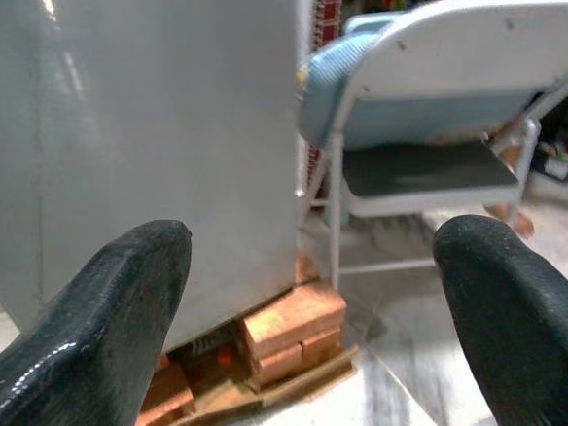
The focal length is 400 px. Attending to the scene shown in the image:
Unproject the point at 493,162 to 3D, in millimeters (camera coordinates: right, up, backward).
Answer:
(450, 108, -851)

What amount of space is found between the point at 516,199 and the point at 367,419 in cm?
55.5

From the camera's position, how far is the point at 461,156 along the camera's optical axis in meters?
0.864

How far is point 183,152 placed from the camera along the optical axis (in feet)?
1.655

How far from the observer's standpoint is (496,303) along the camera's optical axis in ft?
0.249

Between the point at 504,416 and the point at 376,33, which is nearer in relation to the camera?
the point at 504,416

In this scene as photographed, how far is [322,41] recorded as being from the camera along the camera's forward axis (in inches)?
39.02

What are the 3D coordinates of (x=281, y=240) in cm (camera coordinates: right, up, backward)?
(-0.5, -5.1, -72.8)

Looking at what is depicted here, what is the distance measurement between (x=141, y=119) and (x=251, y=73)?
0.491 ft

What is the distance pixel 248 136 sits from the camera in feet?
1.803

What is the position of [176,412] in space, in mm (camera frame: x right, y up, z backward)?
(-212, -393, -771)

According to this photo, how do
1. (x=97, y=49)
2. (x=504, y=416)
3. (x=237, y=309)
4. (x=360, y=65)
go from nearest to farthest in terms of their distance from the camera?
(x=504, y=416), (x=97, y=49), (x=360, y=65), (x=237, y=309)

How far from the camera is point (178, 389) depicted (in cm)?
79.0

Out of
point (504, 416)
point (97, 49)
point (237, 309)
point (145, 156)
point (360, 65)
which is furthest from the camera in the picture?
point (237, 309)

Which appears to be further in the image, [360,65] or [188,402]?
[188,402]

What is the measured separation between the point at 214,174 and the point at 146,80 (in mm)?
162

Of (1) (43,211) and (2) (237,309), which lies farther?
(2) (237,309)

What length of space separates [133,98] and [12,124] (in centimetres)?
12.0

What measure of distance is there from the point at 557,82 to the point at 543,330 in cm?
82.9

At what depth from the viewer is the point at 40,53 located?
1.184 feet

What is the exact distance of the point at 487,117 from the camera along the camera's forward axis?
80.5 cm

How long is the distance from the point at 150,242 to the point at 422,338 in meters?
0.995

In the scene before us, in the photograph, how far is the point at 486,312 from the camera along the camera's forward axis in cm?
8.0
